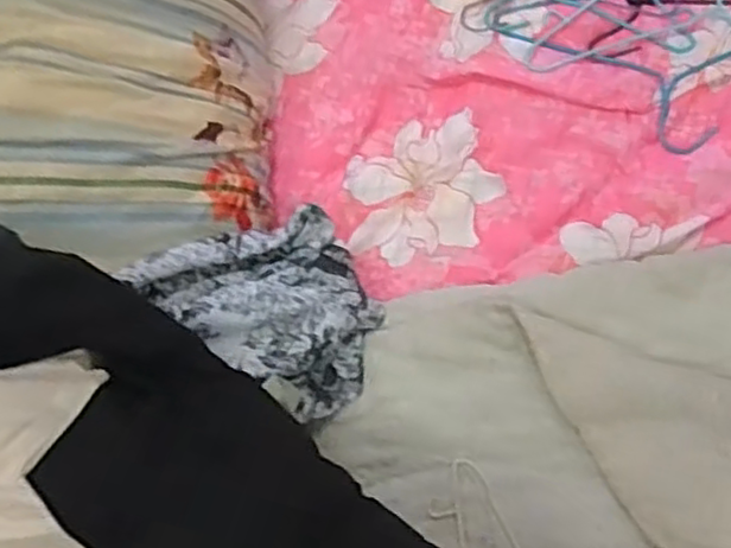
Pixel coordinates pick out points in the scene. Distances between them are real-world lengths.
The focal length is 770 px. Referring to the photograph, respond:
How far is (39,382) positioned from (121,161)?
237 mm

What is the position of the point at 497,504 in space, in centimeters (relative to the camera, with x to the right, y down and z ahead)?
(13.5, 23.3, 77.7)

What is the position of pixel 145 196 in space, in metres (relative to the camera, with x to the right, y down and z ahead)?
(-0.211, -0.077, 0.792)

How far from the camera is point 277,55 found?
3.312ft

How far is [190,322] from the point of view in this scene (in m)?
0.753

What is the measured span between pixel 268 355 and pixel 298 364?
0.032 meters

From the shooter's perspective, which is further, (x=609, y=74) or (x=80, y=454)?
(x=609, y=74)

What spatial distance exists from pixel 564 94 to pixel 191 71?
429 mm

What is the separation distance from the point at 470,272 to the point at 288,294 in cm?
20.9

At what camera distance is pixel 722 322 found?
30.46 inches

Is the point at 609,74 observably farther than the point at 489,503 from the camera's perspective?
Yes

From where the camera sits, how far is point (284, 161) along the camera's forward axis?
95.7 cm

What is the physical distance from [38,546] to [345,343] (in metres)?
0.337

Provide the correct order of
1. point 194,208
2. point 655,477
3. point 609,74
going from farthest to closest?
point 609,74 → point 194,208 → point 655,477

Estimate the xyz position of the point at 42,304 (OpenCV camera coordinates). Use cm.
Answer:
(-25.3, 2.2, 66.6)

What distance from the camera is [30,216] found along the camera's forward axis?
2.455 ft

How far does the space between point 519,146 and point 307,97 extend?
0.276m

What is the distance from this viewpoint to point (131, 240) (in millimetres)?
772

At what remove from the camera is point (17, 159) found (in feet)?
2.500

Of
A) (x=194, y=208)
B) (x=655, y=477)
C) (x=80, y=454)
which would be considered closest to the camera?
(x=80, y=454)

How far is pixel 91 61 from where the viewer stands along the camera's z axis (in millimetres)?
784

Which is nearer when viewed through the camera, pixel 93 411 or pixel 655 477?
pixel 93 411

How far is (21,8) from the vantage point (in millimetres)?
757
